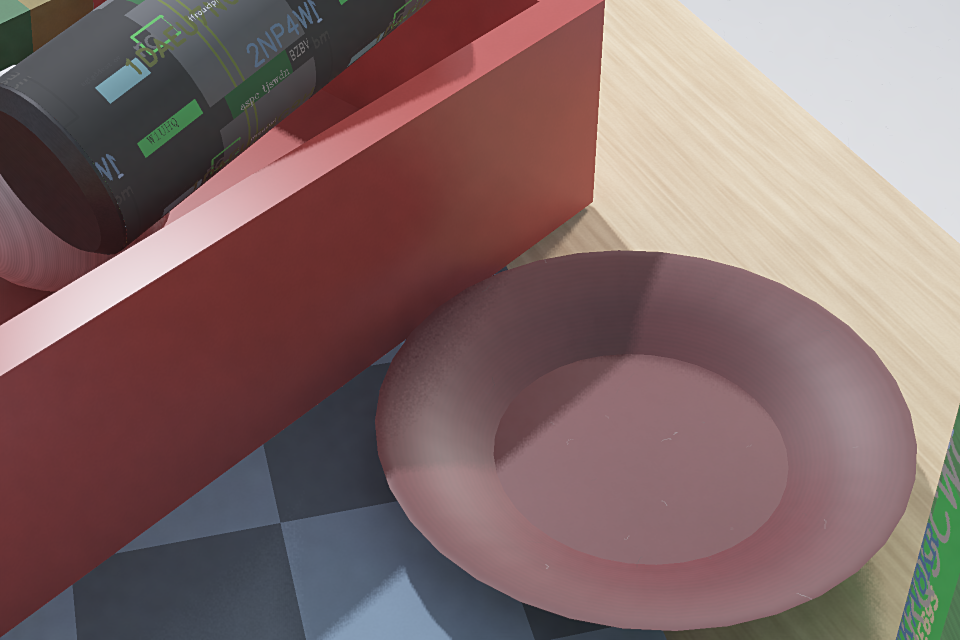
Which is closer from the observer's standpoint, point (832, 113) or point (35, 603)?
point (35, 603)

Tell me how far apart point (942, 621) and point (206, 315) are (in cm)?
18.8

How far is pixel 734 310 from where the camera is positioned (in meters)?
0.471

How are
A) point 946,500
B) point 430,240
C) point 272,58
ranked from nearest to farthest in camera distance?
point 946,500
point 272,58
point 430,240

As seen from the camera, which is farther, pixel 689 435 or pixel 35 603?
pixel 689 435

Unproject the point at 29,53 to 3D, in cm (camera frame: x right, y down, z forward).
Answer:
(-15.0, -8.9, 54.1)

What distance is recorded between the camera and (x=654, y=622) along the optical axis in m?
0.379

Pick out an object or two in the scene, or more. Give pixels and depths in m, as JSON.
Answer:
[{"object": "plate", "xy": [646, 440], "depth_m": 0.443}]

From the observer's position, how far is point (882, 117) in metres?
1.886

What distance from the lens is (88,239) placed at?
1.373ft

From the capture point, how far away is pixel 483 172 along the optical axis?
0.473 metres

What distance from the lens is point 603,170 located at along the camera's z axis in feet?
1.800

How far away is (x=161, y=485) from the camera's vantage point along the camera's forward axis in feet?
1.378

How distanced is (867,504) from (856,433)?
28 millimetres

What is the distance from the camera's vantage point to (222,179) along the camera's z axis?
53.6 centimetres

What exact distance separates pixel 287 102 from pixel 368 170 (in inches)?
1.20

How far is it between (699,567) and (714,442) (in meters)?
0.048

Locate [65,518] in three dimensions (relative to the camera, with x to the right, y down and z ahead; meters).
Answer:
(-0.101, 0.048, 0.396)
